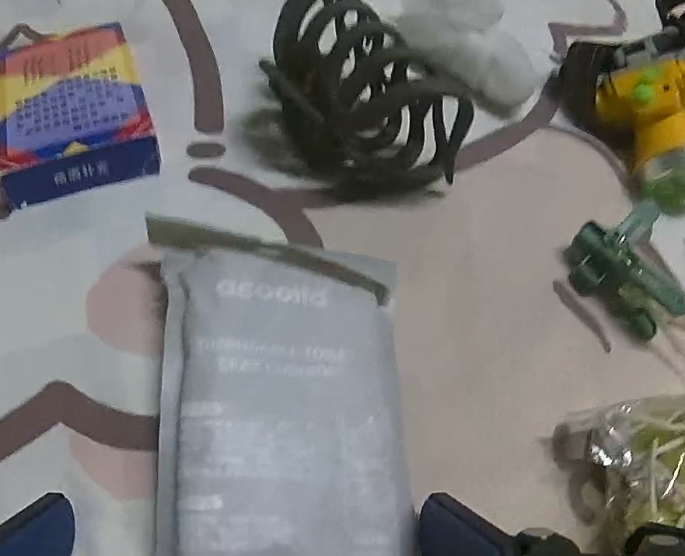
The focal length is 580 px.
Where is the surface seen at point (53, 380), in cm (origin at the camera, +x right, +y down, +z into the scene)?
(-8.5, 2.9, 15.4)

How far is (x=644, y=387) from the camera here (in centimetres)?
20.3

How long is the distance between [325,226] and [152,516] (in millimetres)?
114

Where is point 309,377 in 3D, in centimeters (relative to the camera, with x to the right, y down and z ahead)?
(-0.9, 2.7, 15.6)

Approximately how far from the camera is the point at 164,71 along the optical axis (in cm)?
23.6

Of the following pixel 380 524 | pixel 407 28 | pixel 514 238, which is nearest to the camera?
pixel 380 524

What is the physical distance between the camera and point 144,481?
0.475 feet

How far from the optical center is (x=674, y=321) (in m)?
0.227

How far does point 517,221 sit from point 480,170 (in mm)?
28

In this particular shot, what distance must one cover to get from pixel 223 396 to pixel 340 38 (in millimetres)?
128

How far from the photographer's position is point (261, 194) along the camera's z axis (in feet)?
0.683

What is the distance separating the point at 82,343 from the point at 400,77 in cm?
13.5

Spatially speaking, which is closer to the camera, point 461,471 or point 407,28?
point 461,471

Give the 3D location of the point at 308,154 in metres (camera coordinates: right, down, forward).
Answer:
(-0.012, -0.048, 0.221)

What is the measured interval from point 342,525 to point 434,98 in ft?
0.450

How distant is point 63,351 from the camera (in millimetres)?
160

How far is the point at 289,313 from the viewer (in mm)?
165

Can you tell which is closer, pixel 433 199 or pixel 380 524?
pixel 380 524

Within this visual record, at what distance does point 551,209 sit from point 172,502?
0.193m

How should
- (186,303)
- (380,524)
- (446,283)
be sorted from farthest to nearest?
1. (446,283)
2. (186,303)
3. (380,524)

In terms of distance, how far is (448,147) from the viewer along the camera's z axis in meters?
0.210

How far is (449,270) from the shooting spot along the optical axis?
0.207 metres

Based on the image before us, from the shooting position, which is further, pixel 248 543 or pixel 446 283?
pixel 446 283
